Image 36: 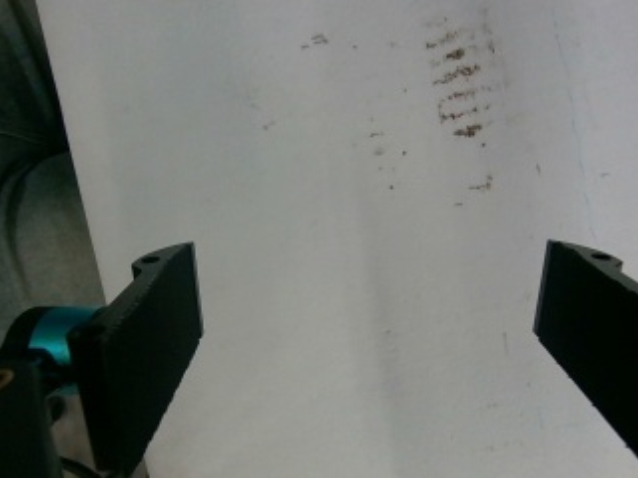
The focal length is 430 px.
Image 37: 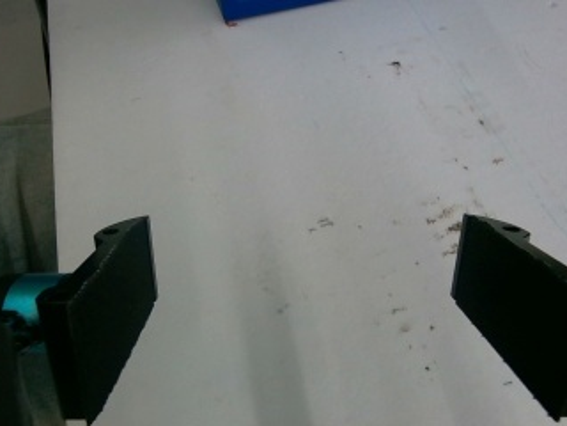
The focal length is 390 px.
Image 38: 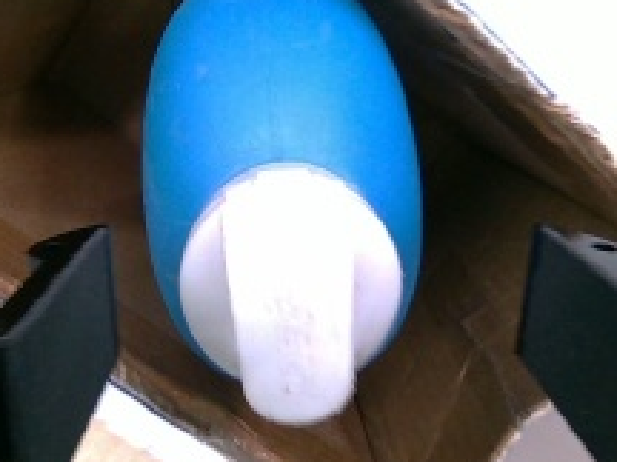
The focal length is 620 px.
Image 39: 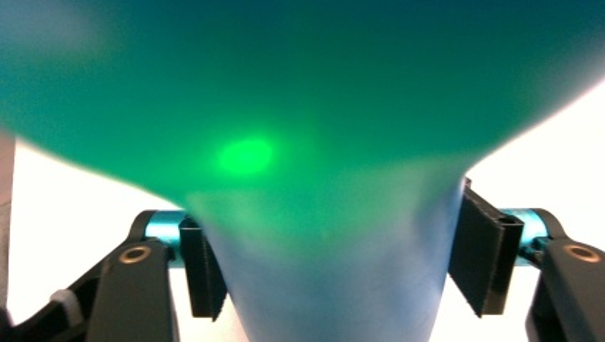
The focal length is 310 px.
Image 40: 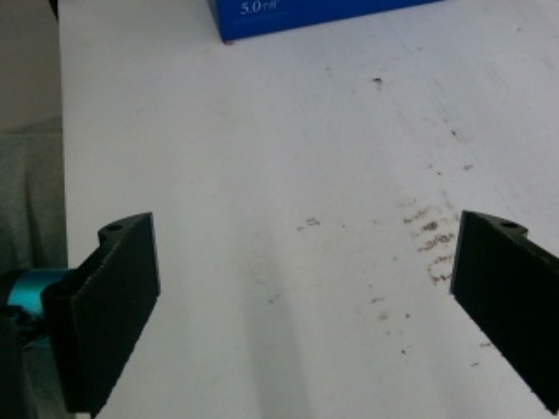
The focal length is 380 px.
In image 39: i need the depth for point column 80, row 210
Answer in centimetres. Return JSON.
{"estimate_cm": 20.8}
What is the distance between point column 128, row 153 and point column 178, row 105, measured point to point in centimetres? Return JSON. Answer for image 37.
{"estimate_cm": 5.1}
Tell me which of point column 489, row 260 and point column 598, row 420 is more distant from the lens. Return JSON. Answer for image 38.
{"estimate": "point column 489, row 260"}
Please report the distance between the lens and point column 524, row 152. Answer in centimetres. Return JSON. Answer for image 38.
{"estimate_cm": 16.2}
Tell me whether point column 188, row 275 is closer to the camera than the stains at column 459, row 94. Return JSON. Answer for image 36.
{"estimate": true}
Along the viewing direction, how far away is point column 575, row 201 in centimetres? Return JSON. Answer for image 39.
{"estimate_cm": 16.7}
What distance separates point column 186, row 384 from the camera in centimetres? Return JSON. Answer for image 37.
{"estimate_cm": 20.1}
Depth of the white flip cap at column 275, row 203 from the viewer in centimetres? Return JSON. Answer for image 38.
{"estimate_cm": 8.1}
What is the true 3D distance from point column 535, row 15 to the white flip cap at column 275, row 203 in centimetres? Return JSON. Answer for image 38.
{"estimate_cm": 23.5}
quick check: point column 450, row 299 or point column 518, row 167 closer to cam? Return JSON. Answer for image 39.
{"estimate": "point column 450, row 299"}
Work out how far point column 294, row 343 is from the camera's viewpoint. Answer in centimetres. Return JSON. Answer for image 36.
{"estimate_cm": 27.0}
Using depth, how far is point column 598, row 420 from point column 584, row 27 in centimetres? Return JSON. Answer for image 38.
{"estimate_cm": 23.5}
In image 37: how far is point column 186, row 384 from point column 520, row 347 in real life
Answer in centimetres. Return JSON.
{"estimate_cm": 16.7}
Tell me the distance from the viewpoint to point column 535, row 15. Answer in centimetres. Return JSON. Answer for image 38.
{"estimate_cm": 27.4}
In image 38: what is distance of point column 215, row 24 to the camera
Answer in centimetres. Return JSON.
{"estimate_cm": 11.3}
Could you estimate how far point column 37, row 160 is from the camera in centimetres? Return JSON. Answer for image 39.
{"estimate_cm": 25.3}
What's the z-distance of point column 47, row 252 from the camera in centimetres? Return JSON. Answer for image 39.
{"estimate_cm": 18.7}
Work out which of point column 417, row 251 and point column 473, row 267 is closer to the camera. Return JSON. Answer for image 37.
{"estimate": "point column 473, row 267"}
